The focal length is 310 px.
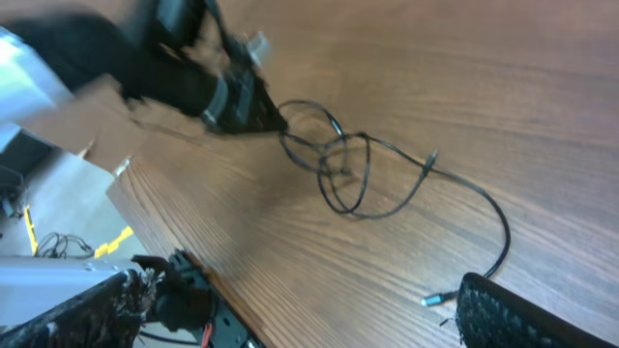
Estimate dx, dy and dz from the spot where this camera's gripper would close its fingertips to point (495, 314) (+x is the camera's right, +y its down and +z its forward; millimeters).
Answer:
(47, 0, -19)

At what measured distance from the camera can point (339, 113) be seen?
615 mm

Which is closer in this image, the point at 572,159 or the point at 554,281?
the point at 554,281

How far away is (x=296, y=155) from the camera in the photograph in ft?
2.020

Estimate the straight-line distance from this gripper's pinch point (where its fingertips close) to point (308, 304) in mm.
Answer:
407

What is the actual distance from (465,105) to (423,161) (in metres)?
0.117

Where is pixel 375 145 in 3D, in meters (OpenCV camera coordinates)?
(0.119, -0.046, 0.543)

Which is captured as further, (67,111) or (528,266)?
(67,111)

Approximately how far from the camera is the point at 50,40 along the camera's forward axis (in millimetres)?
236

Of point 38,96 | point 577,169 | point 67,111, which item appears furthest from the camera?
point 67,111

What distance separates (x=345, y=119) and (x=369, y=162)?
115mm

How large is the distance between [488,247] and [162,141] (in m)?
0.798

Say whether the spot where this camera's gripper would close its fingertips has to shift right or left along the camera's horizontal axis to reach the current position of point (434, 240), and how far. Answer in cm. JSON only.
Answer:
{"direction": "right", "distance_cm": 17.6}

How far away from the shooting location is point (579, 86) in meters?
0.439

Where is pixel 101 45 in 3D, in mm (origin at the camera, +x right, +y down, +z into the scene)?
(-169, -104, 255)

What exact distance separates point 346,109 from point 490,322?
557 mm

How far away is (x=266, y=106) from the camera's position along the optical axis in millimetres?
400

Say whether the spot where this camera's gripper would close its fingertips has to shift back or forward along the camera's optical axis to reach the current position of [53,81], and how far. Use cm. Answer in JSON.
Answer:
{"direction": "forward", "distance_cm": 15.3}

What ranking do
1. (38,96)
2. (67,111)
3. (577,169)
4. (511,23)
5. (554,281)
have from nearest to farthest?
(38,96) → (554,281) → (577,169) → (511,23) → (67,111)

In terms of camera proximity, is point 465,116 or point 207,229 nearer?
point 465,116

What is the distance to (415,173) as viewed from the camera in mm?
487

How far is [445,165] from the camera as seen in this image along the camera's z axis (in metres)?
0.472

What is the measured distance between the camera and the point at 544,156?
0.417 metres

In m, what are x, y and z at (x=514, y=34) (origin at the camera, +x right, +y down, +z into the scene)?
(0.350, -0.233, 0.525)

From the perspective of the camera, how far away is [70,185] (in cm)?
289.0

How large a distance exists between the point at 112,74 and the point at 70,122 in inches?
25.39

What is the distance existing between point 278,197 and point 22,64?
1.342 feet
